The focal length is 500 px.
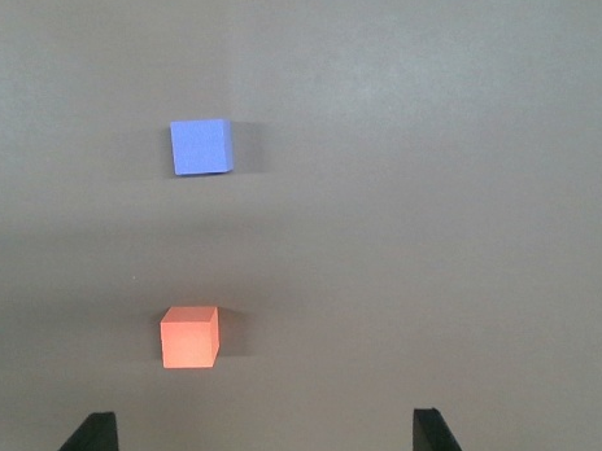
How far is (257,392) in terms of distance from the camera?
0.692 m

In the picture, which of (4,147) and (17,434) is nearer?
(4,147)

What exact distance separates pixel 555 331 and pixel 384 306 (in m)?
0.236

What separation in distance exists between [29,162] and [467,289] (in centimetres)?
59.1

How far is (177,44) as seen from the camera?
60.8 cm

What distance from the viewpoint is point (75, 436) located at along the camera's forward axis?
0.435ft

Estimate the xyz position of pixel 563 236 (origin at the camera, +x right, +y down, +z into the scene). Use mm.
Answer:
(340, 15, 648)

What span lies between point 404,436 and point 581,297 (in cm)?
30.8

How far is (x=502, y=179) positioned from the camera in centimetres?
63.5

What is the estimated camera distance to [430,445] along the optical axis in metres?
0.126

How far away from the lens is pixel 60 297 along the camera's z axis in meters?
0.668

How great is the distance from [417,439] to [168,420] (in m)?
0.636

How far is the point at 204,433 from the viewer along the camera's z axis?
705 millimetres

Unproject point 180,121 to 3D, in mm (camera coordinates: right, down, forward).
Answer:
(-149, -130, 627)

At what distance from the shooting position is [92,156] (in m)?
0.634

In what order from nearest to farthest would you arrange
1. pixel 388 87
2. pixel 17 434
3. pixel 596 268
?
pixel 388 87
pixel 596 268
pixel 17 434

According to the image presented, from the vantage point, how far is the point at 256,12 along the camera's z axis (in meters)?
0.601

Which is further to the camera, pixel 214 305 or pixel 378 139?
pixel 214 305

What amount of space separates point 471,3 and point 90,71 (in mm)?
467

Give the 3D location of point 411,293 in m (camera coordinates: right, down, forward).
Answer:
(0.147, 0.090, 0.664)

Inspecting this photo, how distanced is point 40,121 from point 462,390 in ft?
2.165

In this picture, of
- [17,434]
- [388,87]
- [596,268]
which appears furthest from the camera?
[17,434]
